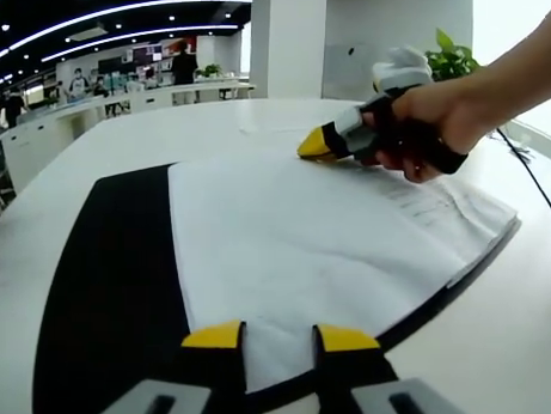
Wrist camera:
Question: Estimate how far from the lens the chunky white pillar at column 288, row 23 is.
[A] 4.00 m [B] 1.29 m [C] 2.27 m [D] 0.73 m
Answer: [C]

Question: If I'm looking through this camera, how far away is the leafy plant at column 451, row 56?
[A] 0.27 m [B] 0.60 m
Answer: [B]

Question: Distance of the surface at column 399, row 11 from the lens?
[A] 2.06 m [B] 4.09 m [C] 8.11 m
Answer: [A]

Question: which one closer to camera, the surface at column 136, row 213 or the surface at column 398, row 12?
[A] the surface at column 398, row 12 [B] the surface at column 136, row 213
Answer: [B]

